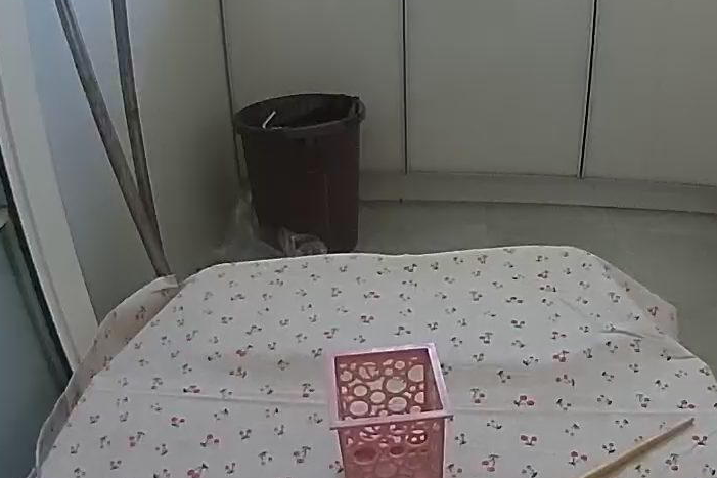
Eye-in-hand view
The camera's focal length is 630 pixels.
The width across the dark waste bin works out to 21.9 centimetres.
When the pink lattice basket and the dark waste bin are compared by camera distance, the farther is the dark waste bin.
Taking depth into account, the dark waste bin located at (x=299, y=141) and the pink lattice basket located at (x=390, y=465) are 82.7 centimetres apart.
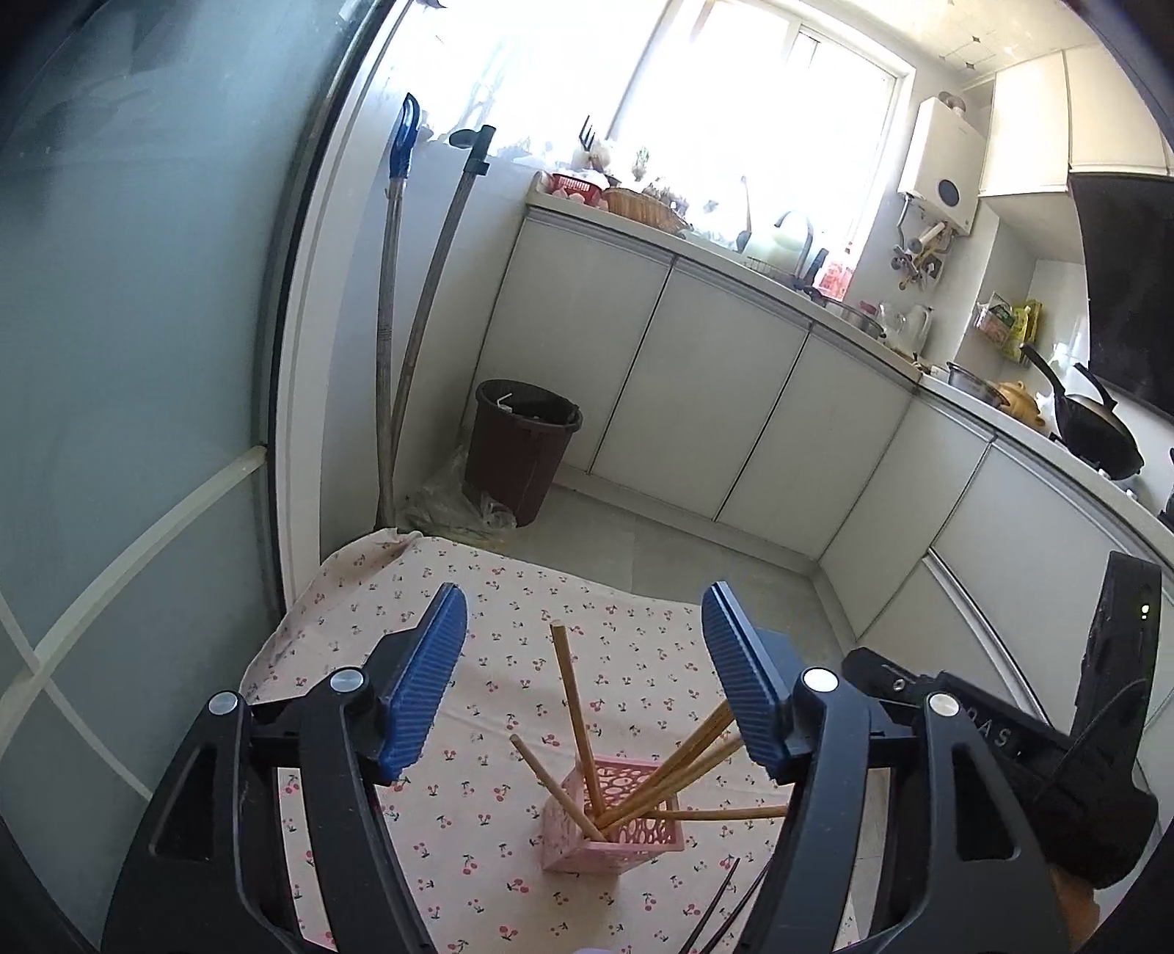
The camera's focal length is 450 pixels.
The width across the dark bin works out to 21.4 centimetres.
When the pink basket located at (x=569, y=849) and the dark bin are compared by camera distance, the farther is the dark bin.
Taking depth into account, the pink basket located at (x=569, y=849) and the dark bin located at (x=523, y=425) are 82.2 centimetres apart.
